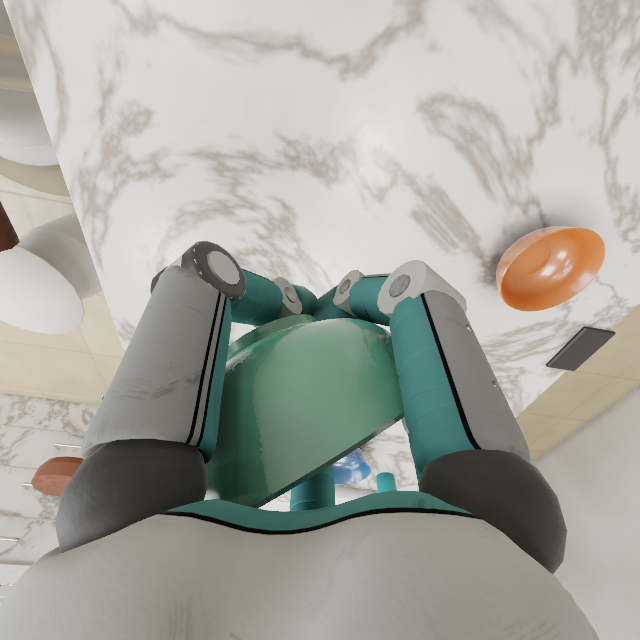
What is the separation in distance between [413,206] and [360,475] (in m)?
0.660

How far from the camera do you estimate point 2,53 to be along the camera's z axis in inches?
19.22

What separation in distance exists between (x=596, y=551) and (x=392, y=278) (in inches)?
114.83

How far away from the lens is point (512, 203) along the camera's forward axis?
0.351 metres

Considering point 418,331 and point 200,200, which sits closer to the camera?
point 418,331

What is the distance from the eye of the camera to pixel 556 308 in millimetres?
447

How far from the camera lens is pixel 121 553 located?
0.098 ft

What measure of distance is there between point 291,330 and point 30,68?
1.441ft

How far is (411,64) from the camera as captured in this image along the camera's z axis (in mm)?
274

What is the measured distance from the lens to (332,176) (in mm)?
336

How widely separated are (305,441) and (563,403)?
249.0cm

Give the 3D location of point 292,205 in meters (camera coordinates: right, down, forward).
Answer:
(-0.036, -0.149, 0.357)

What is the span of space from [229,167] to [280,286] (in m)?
0.304

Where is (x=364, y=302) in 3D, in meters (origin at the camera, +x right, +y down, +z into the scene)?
(0.015, -0.006, 0.092)

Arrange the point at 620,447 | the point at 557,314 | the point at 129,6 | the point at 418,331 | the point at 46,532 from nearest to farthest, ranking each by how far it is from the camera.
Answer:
the point at 418,331
the point at 129,6
the point at 557,314
the point at 46,532
the point at 620,447

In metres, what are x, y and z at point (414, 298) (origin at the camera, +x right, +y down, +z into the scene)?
(0.024, -0.005, 0.068)

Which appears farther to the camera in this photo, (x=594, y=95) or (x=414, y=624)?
(x=594, y=95)

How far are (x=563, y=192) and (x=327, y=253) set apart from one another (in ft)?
0.996

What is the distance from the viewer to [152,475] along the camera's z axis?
38 mm

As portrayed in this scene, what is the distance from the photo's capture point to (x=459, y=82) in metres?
0.281

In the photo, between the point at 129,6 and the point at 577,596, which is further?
the point at 577,596

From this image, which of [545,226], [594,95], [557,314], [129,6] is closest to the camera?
[129,6]

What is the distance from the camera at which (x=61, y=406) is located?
1.897 meters
